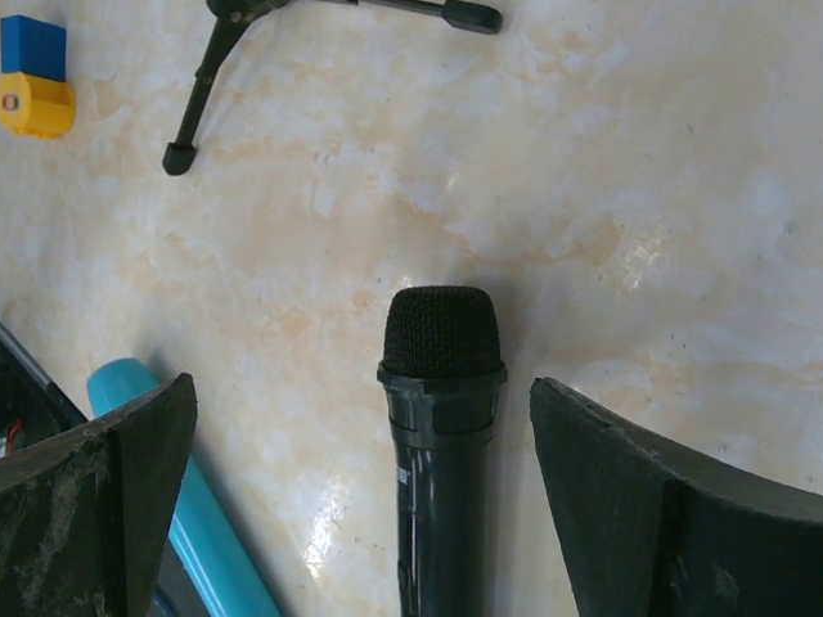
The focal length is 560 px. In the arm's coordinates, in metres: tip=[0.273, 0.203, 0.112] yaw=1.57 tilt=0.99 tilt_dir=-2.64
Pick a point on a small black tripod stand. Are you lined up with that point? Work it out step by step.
Small black tripod stand: at (234, 25)
Spot straight below the gripper: (464, 363)
Error right in the image ~ -0.145 m
Error up in the image ~ 0.163 m
Image right, in the arm's axes = (cos(yaw), sin(yaw)) = (cos(1.57), sin(1.57)) = (0.001, 1.000)
Image up, in the arm's axes = (-sin(yaw), cos(yaw)) = (-1.000, 0.001)
Move = error right * image right + error up * image up = -0.145 * (0.001, 1.000) + 0.163 * (-1.000, 0.001) = (-0.163, -0.145) m
New position = tip + move = (0.273, 0.203) + (-0.163, -0.145) = (0.110, 0.058) m
Distance to move = sqrt((-0.163)**2 + (-0.145)**2) = 0.218 m
Lined up (within 0.02 m)? 0.218 >= 0.02, so no
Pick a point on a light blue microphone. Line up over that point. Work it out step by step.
Light blue microphone: at (230, 588)
Spot straight below the gripper: (464, 363)
Error right in the image ~ -0.153 m
Error up in the image ~ -0.144 m
Image right, in the arm's axes = (cos(yaw), sin(yaw)) = (cos(1.57), sin(1.57)) = (0.001, 1.000)
Image up, in the arm's axes = (-sin(yaw), cos(yaw)) = (-1.000, 0.001)
Move = error right * image right + error up * image up = -0.153 * (0.001, 1.000) + (-0.144) * (-1.000, 0.001) = (0.144, -0.153) m
New position = tip + move = (0.273, 0.203) + (0.144, -0.153) = (0.417, 0.050) m
Distance to move = sqrt(0.144**2 + (-0.153)**2) = 0.210 m
Lined up already (within 0.02 m)? 0.210 >= 0.02, so no
